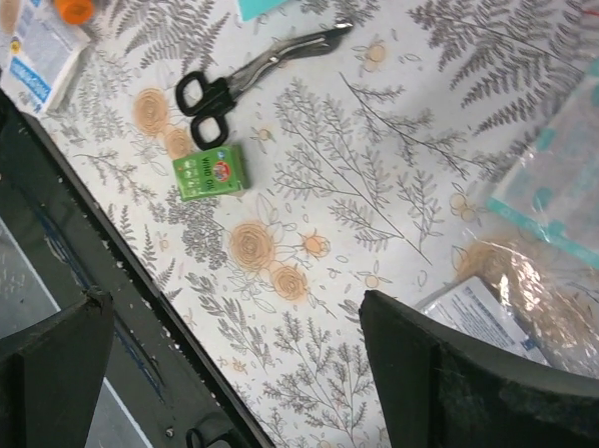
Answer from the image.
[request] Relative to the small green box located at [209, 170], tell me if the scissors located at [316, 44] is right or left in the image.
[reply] right
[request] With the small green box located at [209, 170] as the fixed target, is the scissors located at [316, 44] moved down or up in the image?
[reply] down
